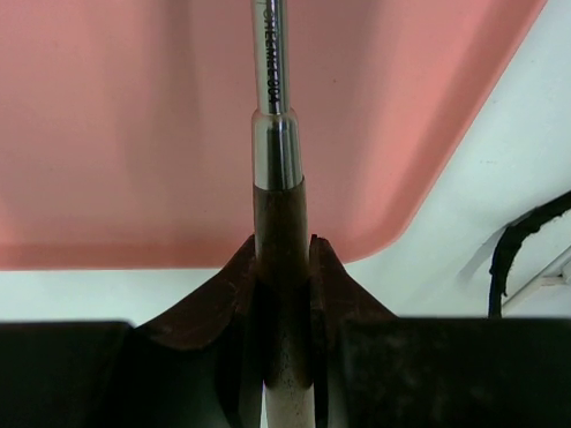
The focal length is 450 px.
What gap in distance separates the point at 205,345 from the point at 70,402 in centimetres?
3.0

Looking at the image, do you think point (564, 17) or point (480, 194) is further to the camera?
point (480, 194)

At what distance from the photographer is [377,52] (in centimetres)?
13.6

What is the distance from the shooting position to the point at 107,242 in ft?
0.69

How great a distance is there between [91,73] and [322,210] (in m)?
0.11

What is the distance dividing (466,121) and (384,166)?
0.04 metres

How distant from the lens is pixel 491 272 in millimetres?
230

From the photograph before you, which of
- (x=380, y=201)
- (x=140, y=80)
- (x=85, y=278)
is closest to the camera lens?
(x=140, y=80)

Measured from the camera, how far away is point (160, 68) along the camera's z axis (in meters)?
0.14

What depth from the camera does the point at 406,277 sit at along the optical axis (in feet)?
0.87

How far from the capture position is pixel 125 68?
0.14 meters

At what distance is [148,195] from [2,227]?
0.07m

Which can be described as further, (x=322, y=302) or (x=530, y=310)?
(x=530, y=310)

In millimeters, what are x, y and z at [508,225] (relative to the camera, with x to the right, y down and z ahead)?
(115, 6, 227)

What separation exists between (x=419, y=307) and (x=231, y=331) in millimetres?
250

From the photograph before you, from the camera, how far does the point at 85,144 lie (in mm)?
160

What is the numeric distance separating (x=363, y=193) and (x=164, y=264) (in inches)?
4.20

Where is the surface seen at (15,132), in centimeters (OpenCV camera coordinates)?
(-9.0, -2.7, 15.3)

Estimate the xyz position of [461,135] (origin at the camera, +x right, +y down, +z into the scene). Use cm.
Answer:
(6.8, -3.0, 16.9)

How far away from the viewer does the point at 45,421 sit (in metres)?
0.03

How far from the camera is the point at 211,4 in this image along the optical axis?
0.12 m

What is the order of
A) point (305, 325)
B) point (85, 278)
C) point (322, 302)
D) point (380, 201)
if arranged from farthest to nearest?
1. point (85, 278)
2. point (380, 201)
3. point (305, 325)
4. point (322, 302)

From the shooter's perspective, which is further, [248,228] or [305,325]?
[248,228]
